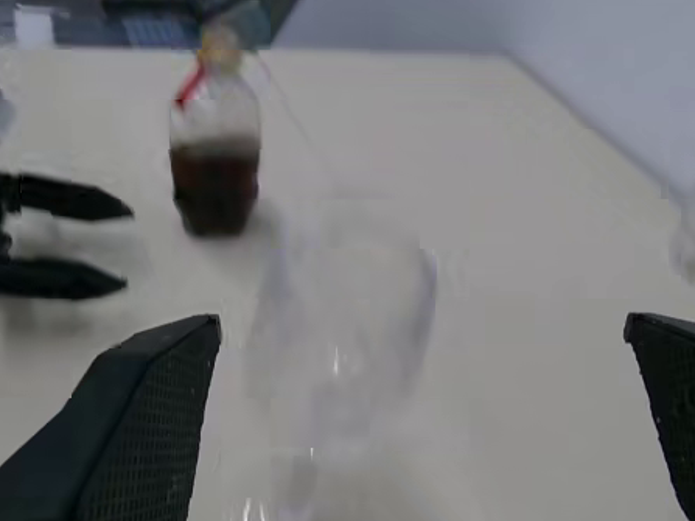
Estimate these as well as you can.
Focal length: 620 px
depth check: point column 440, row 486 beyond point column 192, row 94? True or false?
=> false
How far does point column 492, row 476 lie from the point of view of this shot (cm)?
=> approx. 36.1cm
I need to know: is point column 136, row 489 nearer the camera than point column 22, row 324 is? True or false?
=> true
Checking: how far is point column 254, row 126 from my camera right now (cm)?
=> approx. 45.2cm
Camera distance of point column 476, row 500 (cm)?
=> approx. 34.7cm
